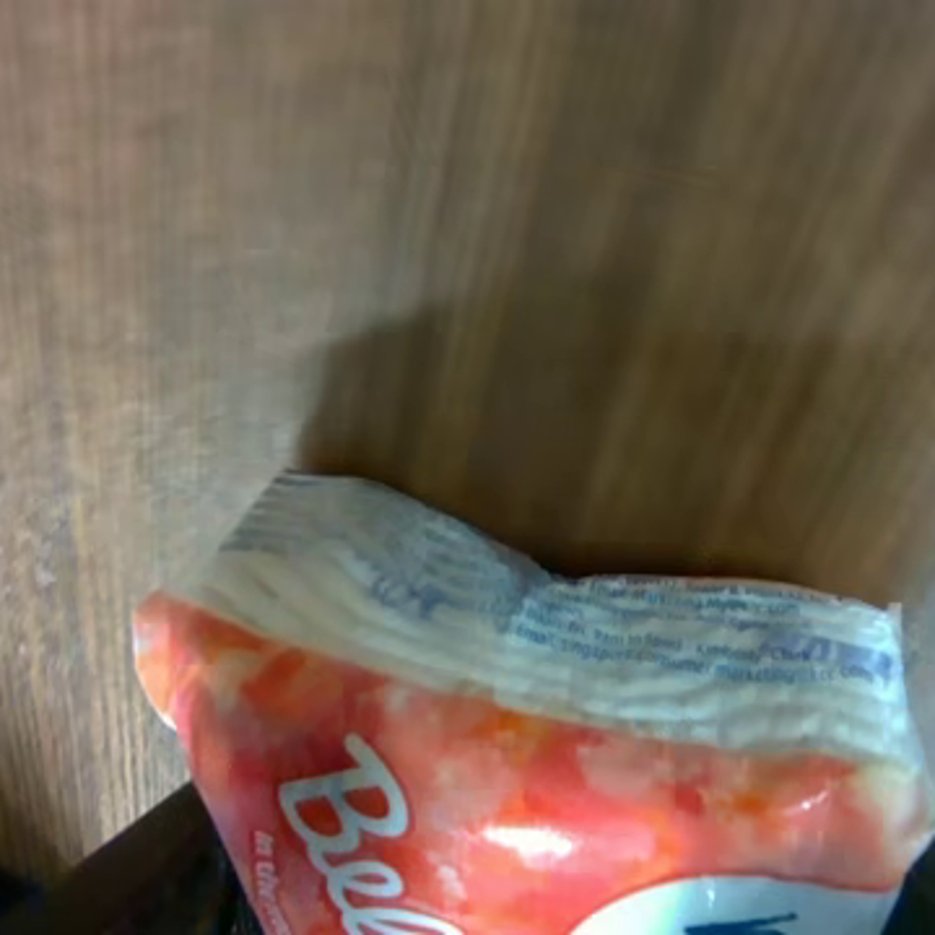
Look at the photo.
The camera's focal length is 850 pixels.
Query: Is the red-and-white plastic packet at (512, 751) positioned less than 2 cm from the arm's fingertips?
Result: No
